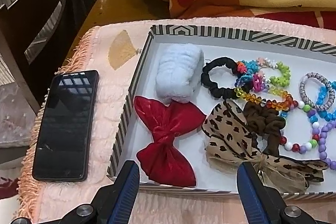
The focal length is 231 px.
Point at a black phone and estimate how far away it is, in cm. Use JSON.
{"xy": [65, 126], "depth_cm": 25.7}
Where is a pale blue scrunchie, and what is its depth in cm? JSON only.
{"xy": [179, 76], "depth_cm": 25.4}
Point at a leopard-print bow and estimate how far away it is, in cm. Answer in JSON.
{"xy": [229, 138], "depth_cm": 21.5}
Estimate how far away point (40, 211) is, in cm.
20.4
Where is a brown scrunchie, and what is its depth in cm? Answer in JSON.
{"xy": [265, 122], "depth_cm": 24.1}
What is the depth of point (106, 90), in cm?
29.5
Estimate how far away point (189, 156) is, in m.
0.243
